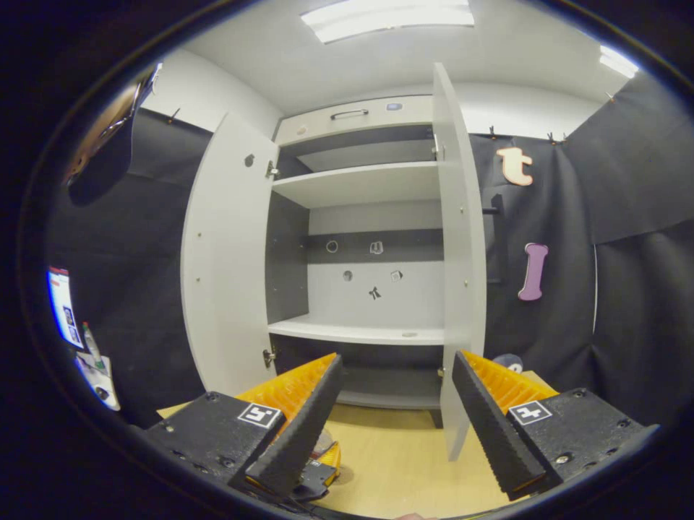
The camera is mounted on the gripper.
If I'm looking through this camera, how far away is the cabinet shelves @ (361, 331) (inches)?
22 inches
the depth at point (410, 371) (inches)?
27 inches
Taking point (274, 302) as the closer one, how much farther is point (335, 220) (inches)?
7 inches
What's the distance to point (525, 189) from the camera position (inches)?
31 inches
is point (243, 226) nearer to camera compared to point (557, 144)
yes
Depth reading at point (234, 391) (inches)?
17 inches
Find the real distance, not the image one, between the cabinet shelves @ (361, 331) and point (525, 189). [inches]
39 inches
